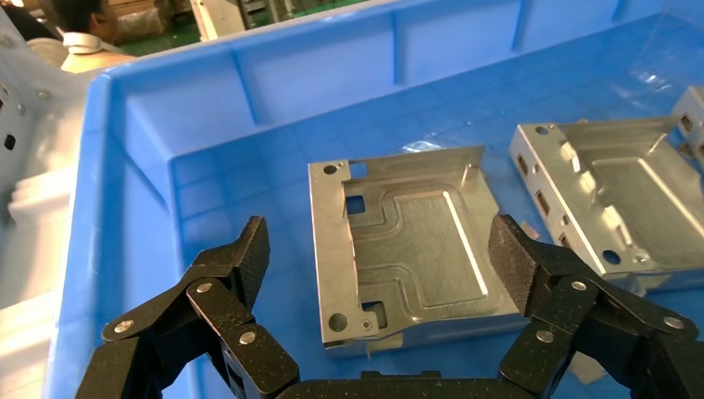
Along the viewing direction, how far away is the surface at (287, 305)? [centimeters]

20.3 cm

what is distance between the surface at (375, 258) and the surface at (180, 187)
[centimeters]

15.4 cm

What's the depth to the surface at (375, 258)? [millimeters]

211 mm

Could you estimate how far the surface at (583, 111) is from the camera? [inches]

11.5 in

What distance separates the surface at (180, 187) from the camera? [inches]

10.3 in

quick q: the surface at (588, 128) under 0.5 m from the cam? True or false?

True

